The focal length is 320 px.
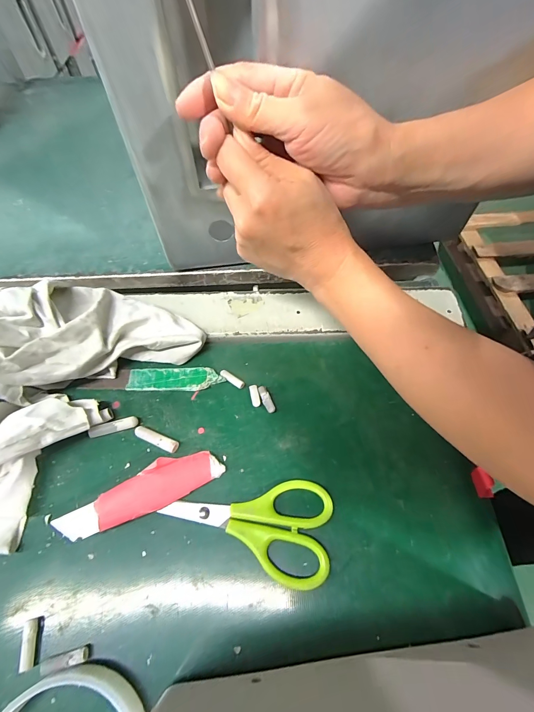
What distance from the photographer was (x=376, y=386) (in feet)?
0.82

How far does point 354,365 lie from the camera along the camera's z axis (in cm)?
26.0

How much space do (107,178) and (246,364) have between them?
34.3cm

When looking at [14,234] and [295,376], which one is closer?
[295,376]

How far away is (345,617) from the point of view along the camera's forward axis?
0.18 m

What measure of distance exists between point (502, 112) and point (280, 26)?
0.465 ft

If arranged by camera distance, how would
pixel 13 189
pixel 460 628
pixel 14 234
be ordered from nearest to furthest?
1. pixel 460 628
2. pixel 14 234
3. pixel 13 189

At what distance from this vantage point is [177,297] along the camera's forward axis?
28.7cm

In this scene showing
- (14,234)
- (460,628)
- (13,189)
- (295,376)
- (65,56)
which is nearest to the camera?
(460,628)

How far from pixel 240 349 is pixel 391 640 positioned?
20.5cm

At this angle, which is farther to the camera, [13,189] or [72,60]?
[72,60]

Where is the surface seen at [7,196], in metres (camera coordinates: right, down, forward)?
(-0.320, -0.197, 0.392)

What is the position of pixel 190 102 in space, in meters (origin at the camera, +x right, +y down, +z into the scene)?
(-0.044, -0.146, 0.183)

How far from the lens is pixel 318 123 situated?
0.565 ft

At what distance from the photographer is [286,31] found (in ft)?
0.60

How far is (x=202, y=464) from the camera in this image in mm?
214

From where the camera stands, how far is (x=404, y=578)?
0.19 metres

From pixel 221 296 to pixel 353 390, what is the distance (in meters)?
0.14

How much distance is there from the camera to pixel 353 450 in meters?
0.22

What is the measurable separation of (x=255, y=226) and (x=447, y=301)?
0.621ft

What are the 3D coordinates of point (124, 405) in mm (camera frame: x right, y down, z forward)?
(-111, 39, 246)

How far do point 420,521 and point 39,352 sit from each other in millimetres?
279

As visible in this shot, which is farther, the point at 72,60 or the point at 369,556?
the point at 72,60
